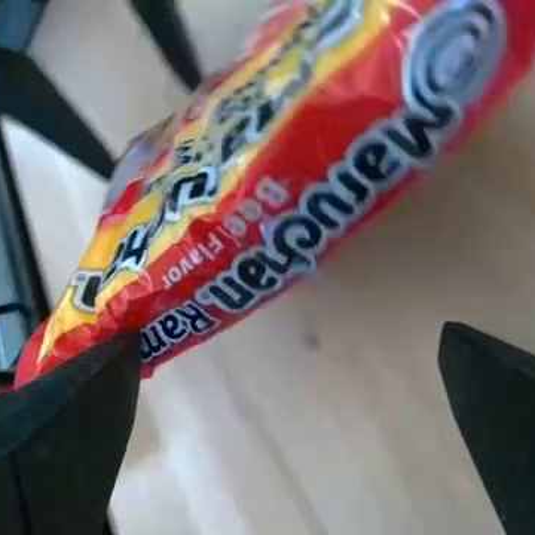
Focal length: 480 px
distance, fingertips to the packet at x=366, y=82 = 6.0 cm.
